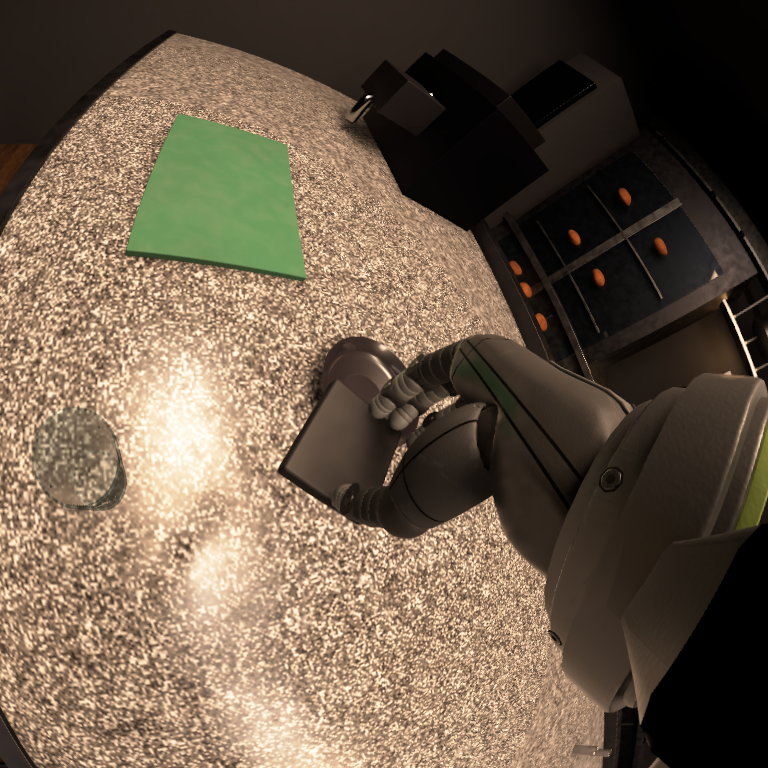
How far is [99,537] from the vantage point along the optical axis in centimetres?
20.0

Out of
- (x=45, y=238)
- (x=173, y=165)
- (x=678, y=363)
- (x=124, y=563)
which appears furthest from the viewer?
(x=678, y=363)

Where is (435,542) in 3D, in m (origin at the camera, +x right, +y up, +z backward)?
(0.079, -0.245, -0.462)

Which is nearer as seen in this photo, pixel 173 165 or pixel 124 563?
pixel 124 563

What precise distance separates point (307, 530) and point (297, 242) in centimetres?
44.4

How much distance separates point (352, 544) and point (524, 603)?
1.493ft

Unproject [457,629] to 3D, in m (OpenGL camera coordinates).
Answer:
(0.118, -0.393, -0.413)

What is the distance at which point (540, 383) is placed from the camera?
68 millimetres

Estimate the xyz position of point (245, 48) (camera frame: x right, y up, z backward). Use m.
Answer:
(-0.818, 1.983, -1.073)

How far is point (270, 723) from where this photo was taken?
0.20 meters

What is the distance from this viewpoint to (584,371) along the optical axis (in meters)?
1.85

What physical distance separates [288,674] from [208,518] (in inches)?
7.85

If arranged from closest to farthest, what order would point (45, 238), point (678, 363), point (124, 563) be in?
1. point (124, 563)
2. point (45, 238)
3. point (678, 363)

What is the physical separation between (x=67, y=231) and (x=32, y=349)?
0.586 ft

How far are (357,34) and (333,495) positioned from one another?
2416 millimetres

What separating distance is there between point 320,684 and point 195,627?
0.530ft

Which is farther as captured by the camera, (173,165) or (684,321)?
(684,321)

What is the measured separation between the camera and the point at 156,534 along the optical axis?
0.24 m

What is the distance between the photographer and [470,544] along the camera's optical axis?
508 millimetres

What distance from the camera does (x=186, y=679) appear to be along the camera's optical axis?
0.605 ft

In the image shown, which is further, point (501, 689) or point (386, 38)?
point (386, 38)

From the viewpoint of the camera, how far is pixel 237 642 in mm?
239

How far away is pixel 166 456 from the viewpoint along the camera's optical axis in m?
0.28
